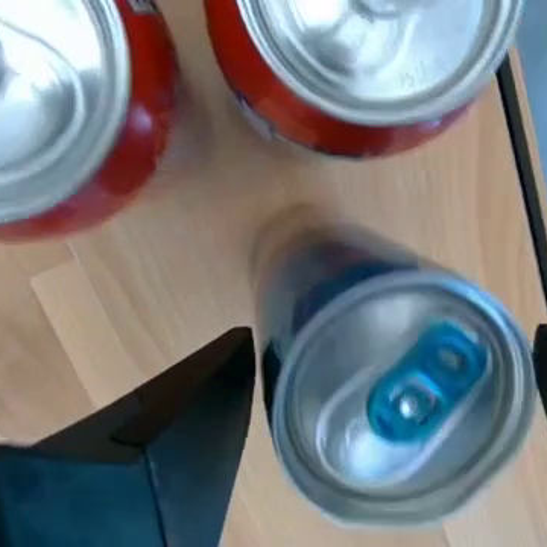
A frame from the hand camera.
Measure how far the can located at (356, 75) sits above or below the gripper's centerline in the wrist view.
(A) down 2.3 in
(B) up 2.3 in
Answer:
B
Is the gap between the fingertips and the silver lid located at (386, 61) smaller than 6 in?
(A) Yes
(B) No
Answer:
A
